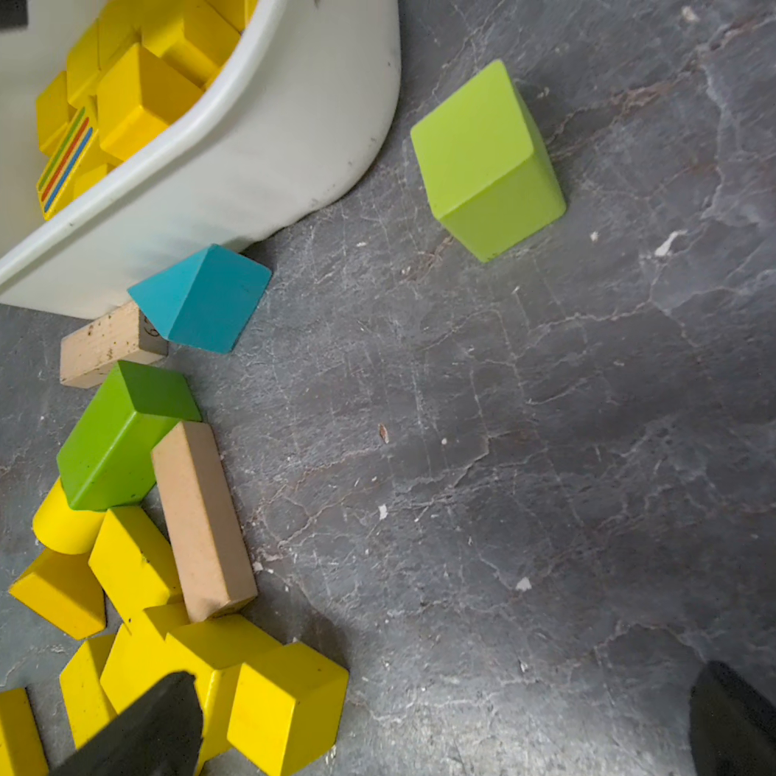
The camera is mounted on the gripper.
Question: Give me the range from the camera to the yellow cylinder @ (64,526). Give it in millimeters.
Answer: 226 millimeters

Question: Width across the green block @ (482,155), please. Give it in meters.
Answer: 0.032 meters

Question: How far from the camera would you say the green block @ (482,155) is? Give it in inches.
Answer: 5.1 inches

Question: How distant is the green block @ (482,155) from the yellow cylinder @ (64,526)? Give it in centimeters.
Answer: 23.3 centimeters

